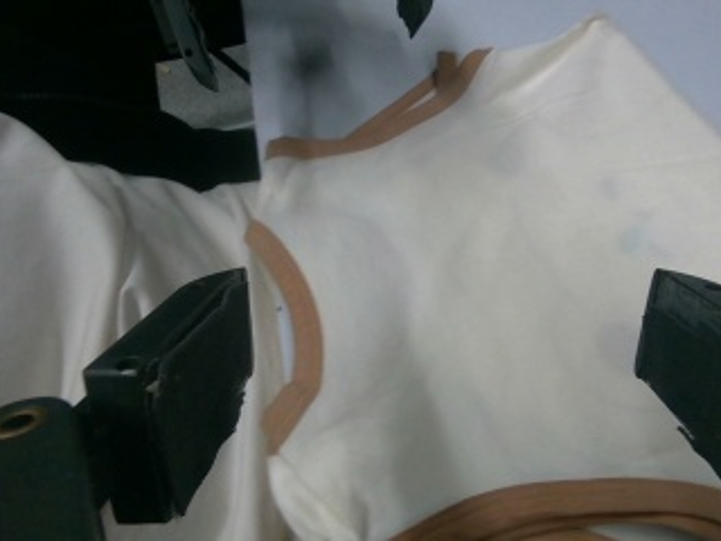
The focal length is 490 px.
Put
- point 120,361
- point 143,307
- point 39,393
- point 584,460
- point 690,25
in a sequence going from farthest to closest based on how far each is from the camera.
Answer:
1. point 690,25
2. point 143,307
3. point 39,393
4. point 584,460
5. point 120,361

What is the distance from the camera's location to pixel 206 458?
0.078 metres

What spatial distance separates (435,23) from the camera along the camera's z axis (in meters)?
0.335

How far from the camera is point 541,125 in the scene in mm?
256

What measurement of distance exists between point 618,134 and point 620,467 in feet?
0.549

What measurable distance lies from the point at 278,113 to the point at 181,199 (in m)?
0.089

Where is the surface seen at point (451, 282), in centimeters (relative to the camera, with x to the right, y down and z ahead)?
(4.0, 0.5, 20.9)

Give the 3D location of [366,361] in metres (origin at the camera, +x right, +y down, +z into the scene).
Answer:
(0.003, 0.036, 0.194)

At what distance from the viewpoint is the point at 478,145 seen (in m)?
0.255

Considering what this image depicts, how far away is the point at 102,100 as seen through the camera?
35.9 centimetres

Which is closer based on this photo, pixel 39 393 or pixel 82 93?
pixel 39 393

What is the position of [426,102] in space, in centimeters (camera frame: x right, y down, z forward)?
(3.9, -9.8, 28.4)

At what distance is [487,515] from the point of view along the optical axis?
15.6 cm

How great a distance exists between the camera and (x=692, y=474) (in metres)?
0.150

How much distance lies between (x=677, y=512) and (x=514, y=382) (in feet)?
0.206

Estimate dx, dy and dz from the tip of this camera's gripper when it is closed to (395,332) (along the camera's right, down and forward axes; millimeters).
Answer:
(-3, 19, 88)

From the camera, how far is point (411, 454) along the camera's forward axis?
0.172 m

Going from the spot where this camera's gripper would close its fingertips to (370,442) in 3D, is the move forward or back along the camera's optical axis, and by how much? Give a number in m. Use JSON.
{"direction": "forward", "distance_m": 0.065}

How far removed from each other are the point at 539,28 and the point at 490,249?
0.609 ft

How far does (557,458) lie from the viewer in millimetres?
161

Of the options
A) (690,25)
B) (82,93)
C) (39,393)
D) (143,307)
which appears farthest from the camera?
(82,93)

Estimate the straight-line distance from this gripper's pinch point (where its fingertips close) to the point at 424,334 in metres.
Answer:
0.088

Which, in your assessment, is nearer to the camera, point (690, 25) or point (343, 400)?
point (343, 400)

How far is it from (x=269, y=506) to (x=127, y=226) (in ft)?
0.464

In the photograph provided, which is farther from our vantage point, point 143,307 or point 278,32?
point 278,32

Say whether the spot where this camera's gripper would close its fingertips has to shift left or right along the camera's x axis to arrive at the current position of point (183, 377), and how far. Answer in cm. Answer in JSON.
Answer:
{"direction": "left", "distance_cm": 4.2}

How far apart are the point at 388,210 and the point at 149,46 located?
302mm
